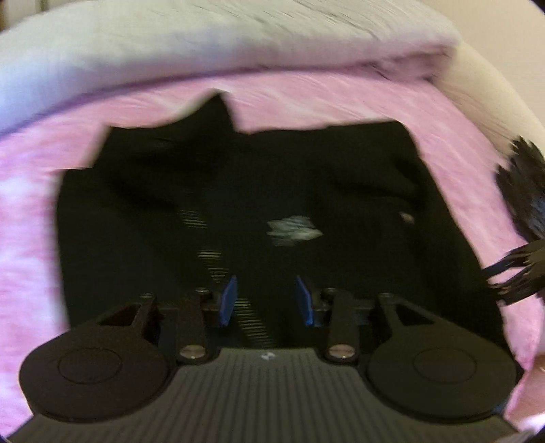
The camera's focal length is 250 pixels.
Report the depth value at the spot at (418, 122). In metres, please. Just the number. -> 0.506
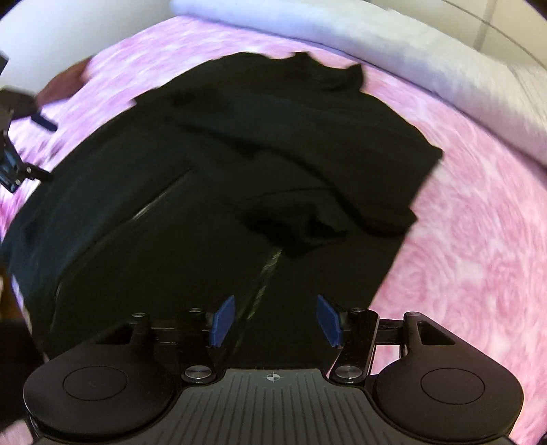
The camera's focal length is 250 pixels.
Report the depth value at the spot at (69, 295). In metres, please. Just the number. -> 0.223
